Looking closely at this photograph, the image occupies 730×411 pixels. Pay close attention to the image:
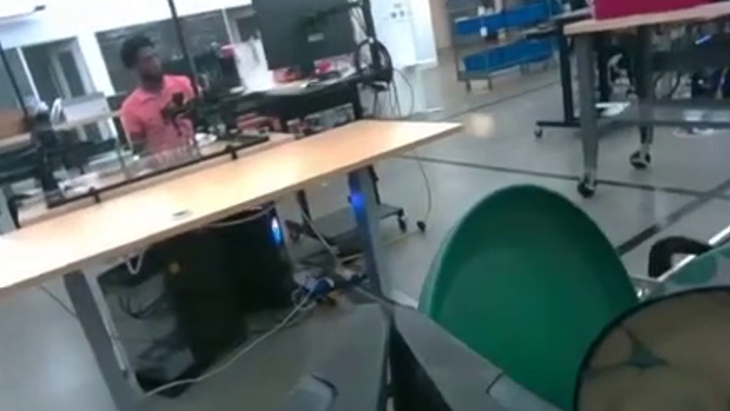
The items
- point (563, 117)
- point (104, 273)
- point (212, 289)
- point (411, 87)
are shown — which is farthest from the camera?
point (411, 87)

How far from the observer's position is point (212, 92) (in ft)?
9.443

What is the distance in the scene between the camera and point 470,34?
5642 mm

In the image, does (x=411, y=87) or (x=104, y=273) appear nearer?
(x=104, y=273)

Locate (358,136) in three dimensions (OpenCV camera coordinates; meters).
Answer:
(-0.034, -0.296, 2.351)

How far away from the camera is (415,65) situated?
5.652 meters

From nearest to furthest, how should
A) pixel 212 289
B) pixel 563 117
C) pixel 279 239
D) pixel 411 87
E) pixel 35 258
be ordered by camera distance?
pixel 35 258
pixel 212 289
pixel 279 239
pixel 563 117
pixel 411 87

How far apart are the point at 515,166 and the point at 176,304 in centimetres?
273.6

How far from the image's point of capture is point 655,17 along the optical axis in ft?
8.380

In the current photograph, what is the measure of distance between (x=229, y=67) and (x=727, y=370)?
3.408 meters

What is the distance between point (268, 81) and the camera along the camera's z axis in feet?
10.011

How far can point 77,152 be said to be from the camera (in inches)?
96.59

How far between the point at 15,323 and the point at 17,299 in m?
0.458

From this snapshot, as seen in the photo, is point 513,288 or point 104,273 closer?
point 513,288

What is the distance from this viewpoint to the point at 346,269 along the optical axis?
2.770 meters

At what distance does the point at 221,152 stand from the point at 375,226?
2.542 feet

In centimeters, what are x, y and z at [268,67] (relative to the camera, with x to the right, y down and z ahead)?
(-51.8, -72.6, 287.8)

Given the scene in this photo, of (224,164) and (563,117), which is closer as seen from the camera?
(224,164)

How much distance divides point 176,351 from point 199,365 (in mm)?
115

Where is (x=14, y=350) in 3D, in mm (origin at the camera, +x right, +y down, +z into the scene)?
(-1902, 781, 2782)

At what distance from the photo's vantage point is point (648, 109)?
10.999ft

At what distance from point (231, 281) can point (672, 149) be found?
3.052m

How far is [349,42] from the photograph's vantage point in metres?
3.139
